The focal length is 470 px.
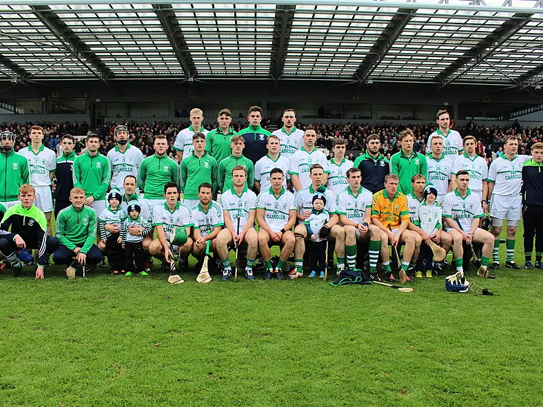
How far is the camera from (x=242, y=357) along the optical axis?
3.57 m

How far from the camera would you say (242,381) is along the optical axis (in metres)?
3.18

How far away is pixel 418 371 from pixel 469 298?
2.30m

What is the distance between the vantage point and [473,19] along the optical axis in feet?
70.5

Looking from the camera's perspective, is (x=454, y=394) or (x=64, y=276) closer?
(x=454, y=394)

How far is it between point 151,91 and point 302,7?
55.2 ft

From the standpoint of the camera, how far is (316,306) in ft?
16.0

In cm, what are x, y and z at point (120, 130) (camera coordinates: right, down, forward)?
(-233, -113, 734)

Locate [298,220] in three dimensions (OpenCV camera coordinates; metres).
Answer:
(0.38, 0.24, 6.67)

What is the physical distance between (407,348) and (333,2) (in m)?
14.6

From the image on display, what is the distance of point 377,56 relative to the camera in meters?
26.6

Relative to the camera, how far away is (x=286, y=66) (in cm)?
2912

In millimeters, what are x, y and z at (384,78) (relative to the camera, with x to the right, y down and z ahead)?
(7502, -8306, 31504)

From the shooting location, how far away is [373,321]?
442cm

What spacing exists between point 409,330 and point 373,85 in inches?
1217

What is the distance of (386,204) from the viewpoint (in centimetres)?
653

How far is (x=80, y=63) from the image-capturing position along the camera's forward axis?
28283 mm

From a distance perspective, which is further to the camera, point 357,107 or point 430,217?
point 357,107

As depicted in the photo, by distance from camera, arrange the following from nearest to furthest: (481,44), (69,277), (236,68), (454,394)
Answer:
(454,394), (69,277), (481,44), (236,68)

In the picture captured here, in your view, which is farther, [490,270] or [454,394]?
[490,270]

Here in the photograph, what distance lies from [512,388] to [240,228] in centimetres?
401

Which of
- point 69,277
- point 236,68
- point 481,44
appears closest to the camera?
point 69,277

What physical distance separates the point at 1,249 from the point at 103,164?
1831mm
